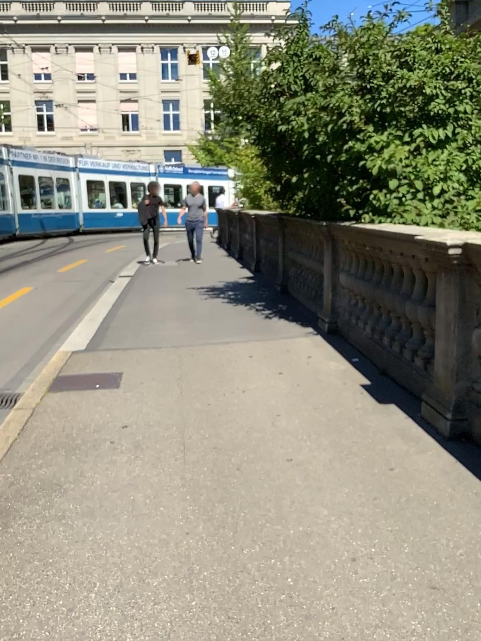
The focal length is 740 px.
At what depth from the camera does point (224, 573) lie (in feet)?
8.77

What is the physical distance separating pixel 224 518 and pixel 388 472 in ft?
2.84

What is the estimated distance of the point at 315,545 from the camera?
2846 mm

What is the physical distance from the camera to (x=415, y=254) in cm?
456

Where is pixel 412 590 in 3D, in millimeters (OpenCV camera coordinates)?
(581, 914, 2496)

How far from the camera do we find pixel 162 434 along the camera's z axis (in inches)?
166

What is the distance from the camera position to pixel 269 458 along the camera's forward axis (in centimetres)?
378

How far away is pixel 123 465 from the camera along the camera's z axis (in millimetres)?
3780

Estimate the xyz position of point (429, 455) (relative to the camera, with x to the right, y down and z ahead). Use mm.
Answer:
(952, 679, 3738)

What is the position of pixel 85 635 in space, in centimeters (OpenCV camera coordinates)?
(-49, 99, 231)

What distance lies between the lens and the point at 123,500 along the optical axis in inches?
132

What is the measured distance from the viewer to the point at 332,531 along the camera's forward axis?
9.69ft

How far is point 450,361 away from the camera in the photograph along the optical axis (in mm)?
4094
